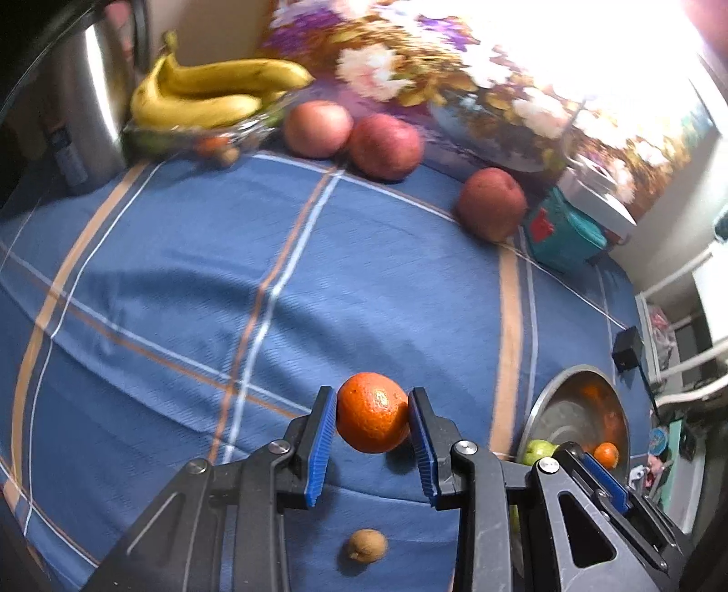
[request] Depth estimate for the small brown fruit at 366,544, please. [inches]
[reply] It's about 5.3 in away.
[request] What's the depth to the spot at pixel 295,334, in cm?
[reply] It's 19.2 cm away.
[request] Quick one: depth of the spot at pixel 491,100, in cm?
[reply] Depth: 22.1 cm.
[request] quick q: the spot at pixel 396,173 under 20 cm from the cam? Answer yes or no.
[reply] no
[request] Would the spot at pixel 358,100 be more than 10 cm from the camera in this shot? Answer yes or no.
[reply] yes
